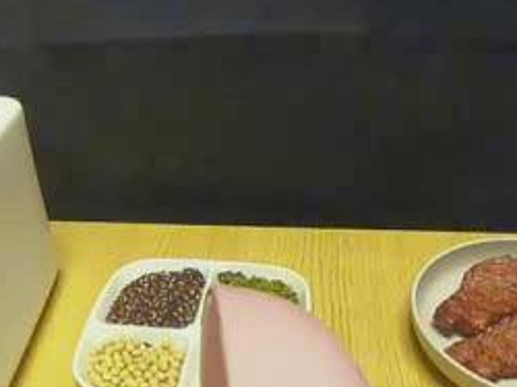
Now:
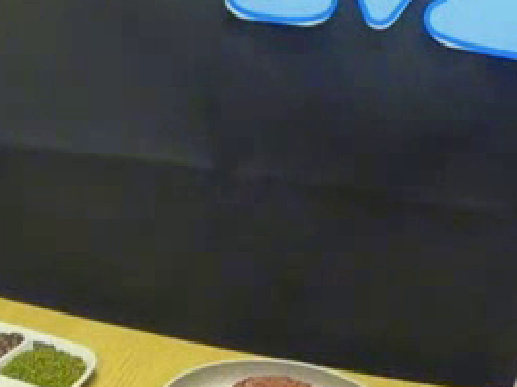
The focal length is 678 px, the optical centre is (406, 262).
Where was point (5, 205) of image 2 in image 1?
[100, 110]
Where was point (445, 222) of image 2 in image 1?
out of view
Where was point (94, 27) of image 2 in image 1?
out of view
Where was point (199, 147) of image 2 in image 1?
[352, 16]
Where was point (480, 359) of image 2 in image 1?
out of view
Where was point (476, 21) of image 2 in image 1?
out of view
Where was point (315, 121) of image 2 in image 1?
out of view
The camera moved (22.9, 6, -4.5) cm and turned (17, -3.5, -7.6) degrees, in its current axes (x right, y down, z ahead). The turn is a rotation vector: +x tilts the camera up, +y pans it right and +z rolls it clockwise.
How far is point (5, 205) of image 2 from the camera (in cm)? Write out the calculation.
In image 1: (100, 110)
Lens distortion: too large to triangulate
Depth by eye ~ 68.8 cm
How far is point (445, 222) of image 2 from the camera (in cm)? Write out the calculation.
In image 1: out of view, so can't triangulate
Depth by eye ~ 71.0 cm
